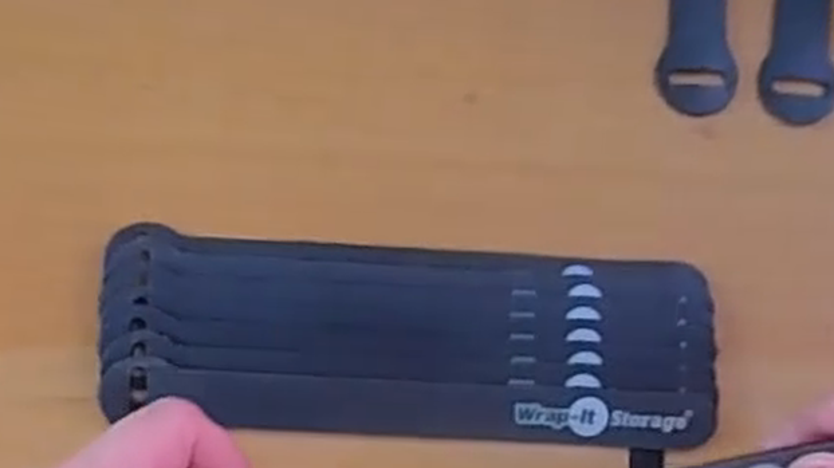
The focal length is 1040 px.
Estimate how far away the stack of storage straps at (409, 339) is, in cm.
34.6
